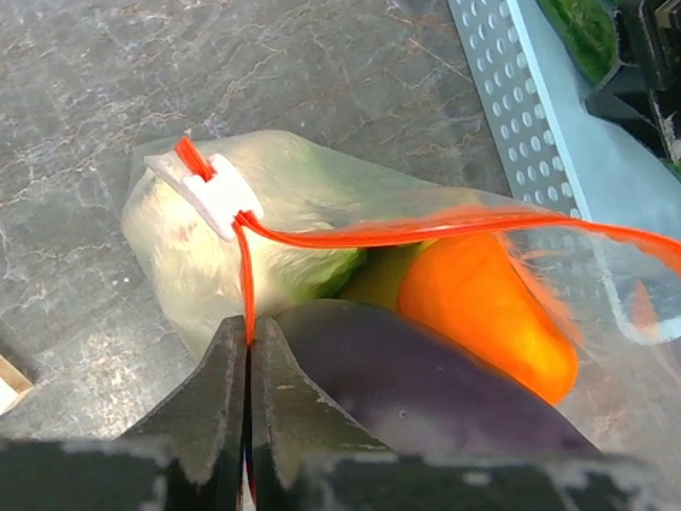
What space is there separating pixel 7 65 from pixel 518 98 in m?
0.307

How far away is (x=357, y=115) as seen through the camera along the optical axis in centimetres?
39.8

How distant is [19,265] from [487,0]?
1.033 feet

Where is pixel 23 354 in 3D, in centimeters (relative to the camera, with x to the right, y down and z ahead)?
(-19.4, 6.1, 35.1)

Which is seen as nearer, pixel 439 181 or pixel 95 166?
pixel 95 166

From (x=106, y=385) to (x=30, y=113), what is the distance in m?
0.175

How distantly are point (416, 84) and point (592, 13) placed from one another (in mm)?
112

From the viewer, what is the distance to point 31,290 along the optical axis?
354 millimetres

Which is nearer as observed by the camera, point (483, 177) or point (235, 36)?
point (235, 36)

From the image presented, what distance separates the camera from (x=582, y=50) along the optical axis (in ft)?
1.332

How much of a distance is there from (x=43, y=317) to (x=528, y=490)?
1.229 feet

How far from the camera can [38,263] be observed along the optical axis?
355 millimetres

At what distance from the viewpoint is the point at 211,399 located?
9.3cm

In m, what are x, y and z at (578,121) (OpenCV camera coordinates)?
(0.153, -0.088, 0.423)

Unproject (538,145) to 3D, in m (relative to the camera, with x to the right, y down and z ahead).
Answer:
(0.108, -0.061, 0.355)

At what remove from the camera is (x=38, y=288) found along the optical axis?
355 millimetres

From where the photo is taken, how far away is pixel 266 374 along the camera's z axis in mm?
107

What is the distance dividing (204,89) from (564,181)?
217mm

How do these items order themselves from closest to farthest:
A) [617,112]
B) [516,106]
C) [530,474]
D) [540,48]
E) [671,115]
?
[530,474], [671,115], [516,106], [617,112], [540,48]

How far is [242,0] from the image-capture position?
0.387 metres

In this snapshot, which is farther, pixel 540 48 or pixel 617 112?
pixel 540 48

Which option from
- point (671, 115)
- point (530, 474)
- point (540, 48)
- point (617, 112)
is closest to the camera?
point (530, 474)

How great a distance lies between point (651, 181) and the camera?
43.1cm
